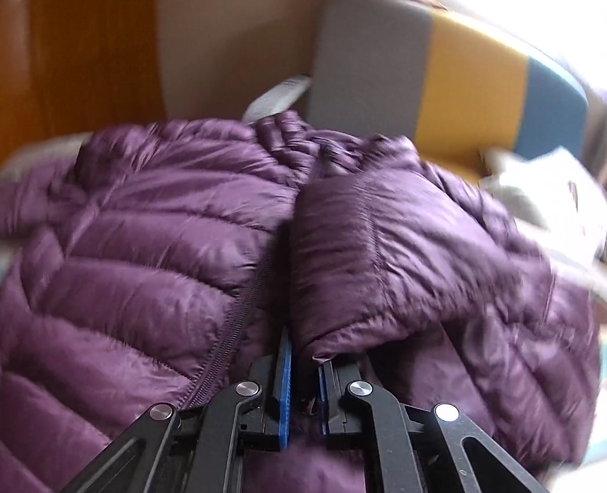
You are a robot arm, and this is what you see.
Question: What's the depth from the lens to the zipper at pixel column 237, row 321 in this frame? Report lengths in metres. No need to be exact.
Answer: 0.12 metres

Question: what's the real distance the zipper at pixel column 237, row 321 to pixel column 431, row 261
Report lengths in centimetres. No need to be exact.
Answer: 9 centimetres

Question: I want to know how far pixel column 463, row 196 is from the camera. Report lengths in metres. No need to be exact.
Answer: 0.20 metres

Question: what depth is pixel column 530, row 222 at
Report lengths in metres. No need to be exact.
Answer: 0.43 metres

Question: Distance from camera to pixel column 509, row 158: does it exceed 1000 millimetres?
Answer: No

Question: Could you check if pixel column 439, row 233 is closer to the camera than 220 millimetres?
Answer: Yes

